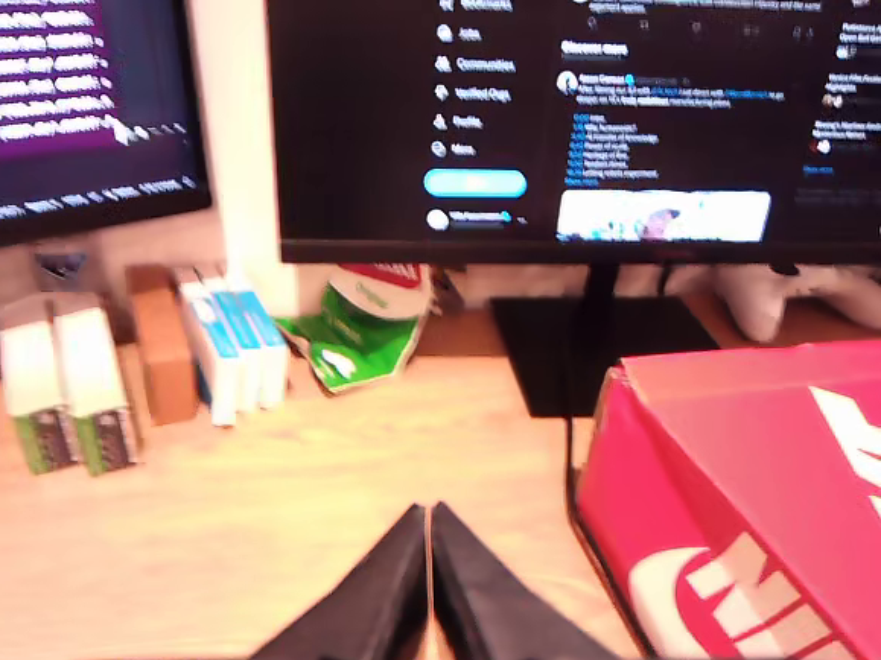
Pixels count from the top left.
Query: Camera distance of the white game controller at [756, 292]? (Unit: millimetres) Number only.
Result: 630
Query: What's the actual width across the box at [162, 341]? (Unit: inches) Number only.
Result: 1.3
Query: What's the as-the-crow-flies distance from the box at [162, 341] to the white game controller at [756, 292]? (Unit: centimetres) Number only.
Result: 51.4
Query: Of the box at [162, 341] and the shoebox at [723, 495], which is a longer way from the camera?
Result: box
